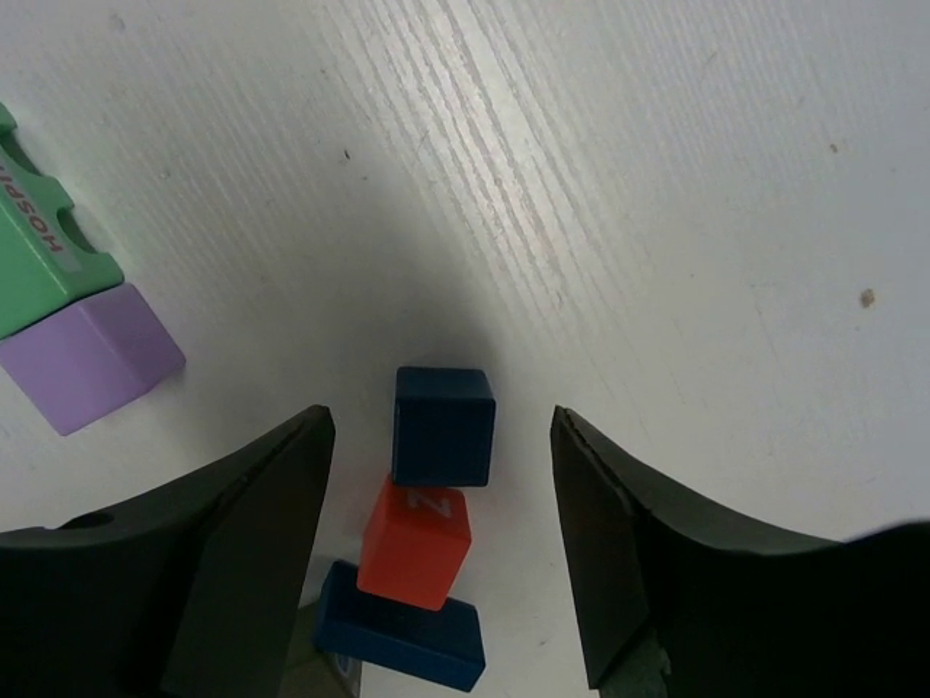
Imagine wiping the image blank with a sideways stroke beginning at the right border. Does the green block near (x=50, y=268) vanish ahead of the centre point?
No

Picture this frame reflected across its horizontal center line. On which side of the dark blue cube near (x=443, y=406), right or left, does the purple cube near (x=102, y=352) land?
Left

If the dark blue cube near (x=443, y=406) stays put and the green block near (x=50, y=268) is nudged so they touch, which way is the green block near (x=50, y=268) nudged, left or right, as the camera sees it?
Right

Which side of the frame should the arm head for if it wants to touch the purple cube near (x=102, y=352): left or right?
Left

